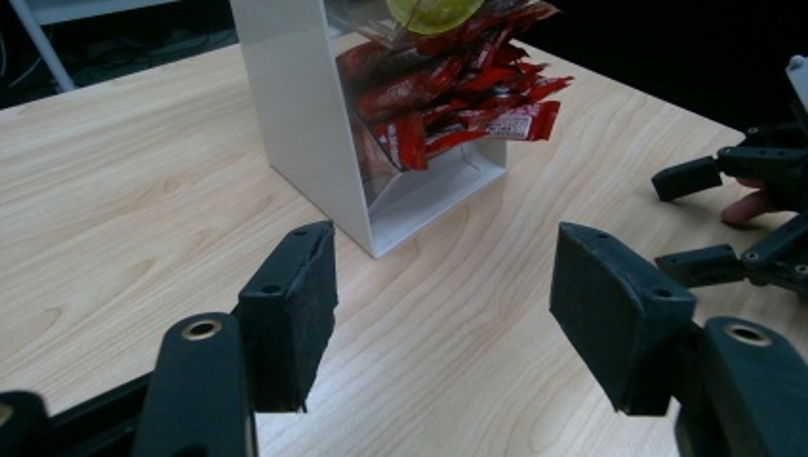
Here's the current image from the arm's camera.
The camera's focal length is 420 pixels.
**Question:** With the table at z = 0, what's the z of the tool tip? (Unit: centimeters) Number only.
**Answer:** 11.8

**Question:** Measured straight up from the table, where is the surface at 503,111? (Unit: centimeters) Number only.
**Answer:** 9.2

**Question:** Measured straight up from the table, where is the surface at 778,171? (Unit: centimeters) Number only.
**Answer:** 5.8

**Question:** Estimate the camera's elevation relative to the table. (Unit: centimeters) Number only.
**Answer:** 20.6

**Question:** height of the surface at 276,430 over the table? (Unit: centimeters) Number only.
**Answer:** 0.0

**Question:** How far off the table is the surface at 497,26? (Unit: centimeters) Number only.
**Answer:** 12.8

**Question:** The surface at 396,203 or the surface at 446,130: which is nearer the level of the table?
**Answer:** surface at 396,203

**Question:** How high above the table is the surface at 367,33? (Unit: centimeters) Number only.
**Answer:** 13.3

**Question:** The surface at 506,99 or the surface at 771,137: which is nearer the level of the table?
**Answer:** surface at 771,137

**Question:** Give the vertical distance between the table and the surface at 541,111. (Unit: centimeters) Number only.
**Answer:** 9.6

